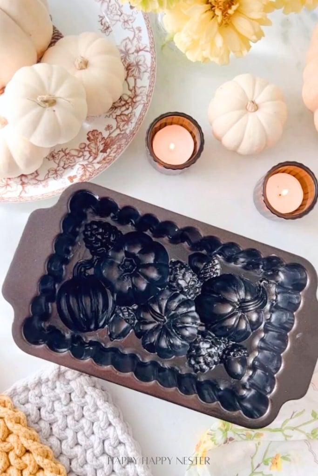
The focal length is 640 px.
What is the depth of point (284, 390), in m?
0.516
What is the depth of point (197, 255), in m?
0.575
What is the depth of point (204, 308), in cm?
56.8
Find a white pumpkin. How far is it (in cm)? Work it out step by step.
Pixel: (45, 104)
Opposite edges: (16, 72), (75, 135)
Size in pixels = √((75 - 16)² + (135 - 72)²) = 86 px
True size ≈ 7.3 cm
Depth = focal length × true size / size in pixels = 640 × 7.3 / 86 = 54.3 cm
